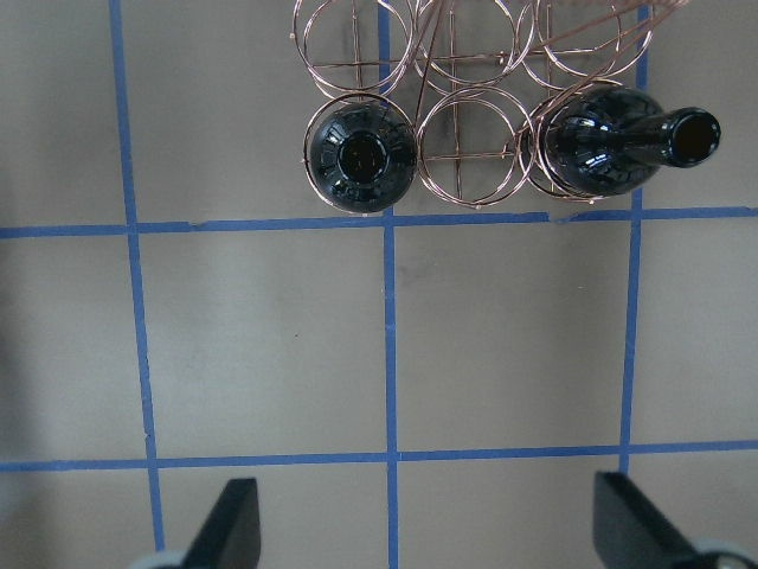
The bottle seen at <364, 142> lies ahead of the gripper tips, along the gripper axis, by 11.3cm.
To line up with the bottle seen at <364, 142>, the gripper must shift left.
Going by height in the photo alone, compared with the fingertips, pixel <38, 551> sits lower.
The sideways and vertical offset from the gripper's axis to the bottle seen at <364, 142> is 2.1cm to the left and 11.7cm up.
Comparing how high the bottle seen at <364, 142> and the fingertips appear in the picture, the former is higher.
